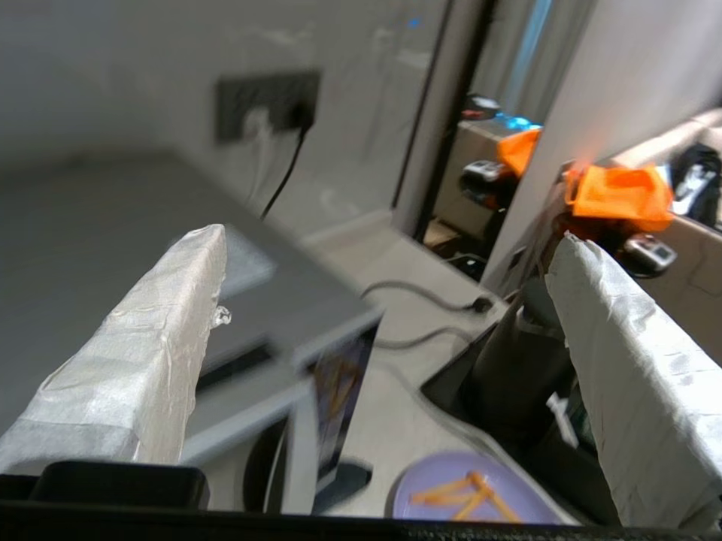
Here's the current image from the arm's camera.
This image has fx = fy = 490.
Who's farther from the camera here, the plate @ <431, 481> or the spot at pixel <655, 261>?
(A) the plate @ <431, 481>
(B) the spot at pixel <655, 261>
B
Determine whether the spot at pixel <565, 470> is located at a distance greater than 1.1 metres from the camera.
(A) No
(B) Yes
A
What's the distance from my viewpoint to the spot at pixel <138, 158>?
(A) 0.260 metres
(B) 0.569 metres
B
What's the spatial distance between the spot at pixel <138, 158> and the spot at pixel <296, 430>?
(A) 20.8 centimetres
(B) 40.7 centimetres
B
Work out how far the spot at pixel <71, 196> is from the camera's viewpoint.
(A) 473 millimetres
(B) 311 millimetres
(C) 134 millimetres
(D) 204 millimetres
A
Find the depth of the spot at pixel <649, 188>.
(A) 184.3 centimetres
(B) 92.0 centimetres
A
